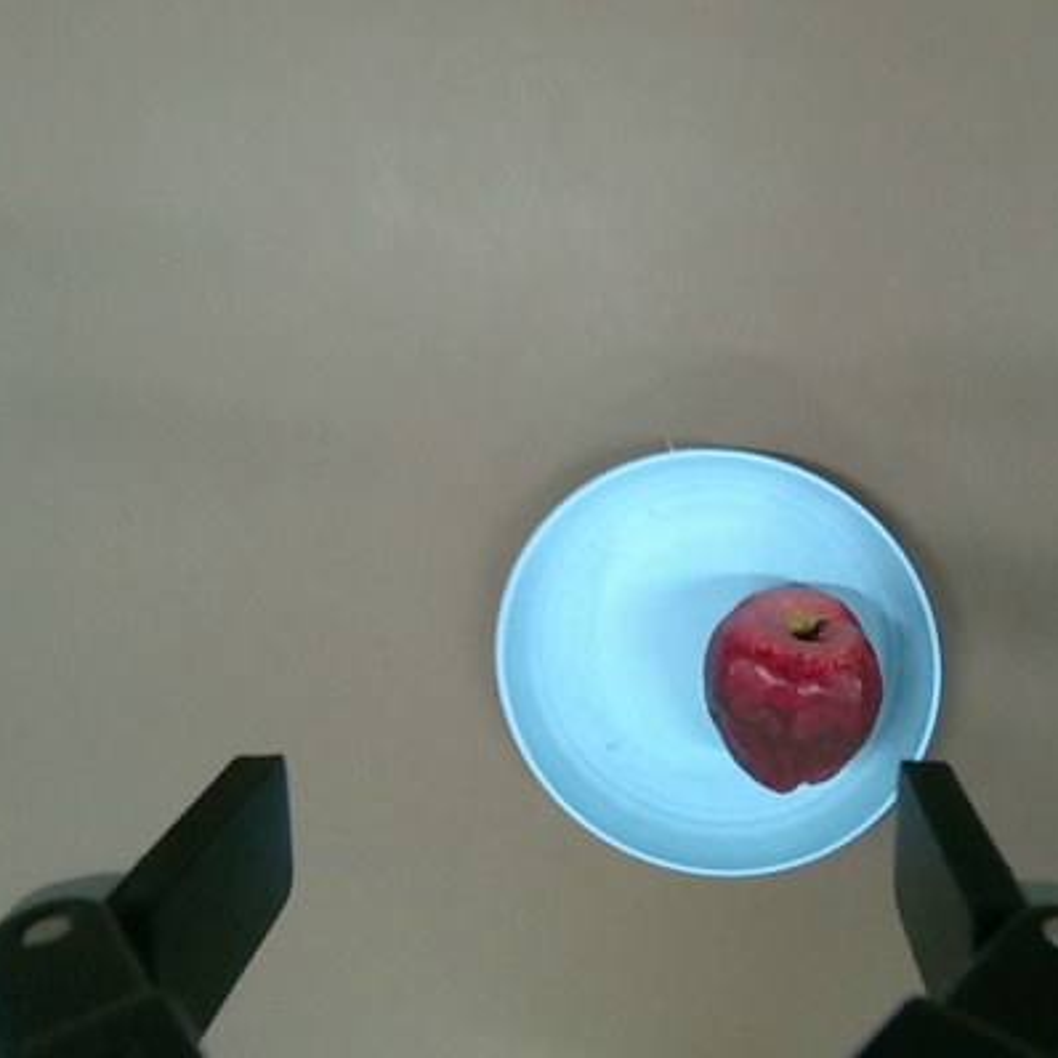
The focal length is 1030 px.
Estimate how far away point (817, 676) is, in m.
0.41
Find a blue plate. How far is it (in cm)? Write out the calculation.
Pixel: (623, 586)
Edge pixels: (498, 663), (939, 663)
Size in the image = 939 - 498 = 441 px
Physical size ≈ 19.8 cm
Depth = focal length · physical size / size in the image = 1030 · 19.8 / 441 = 46.2 cm
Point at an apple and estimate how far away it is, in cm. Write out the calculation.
Pixel: (793, 679)
Edge pixels: (749, 596), (837, 772)
Size in the image = √((837 - 749)² + (772 - 596)²) = 197 px
Physical size ≈ 8.1 cm
Depth = focal length · physical size / size in the image = 1030 · 8.1 / 197 = 42.4 cm
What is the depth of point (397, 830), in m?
0.52
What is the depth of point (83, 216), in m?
0.50
